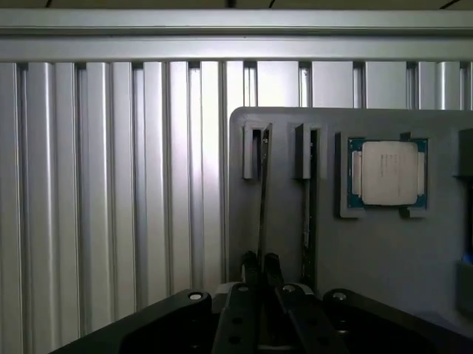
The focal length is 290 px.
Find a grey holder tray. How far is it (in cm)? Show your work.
Pixel: (369, 258)
Opposite edges: (229, 218), (464, 223)
Size in pixels = sqrt((464 - 229)^2 + (223 - 218)^2) = 235 px
Actual size: about 16.8 cm
Depth = focal length * actual size / size in pixels = 290 * 16.8 / 235 = 20.7 cm
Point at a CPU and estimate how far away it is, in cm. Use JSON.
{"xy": [386, 173], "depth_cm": 19.1}
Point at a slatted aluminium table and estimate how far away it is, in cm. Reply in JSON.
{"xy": [111, 184], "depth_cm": 20.6}
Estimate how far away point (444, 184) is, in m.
0.205
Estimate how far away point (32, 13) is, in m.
0.203
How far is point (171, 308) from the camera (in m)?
0.091
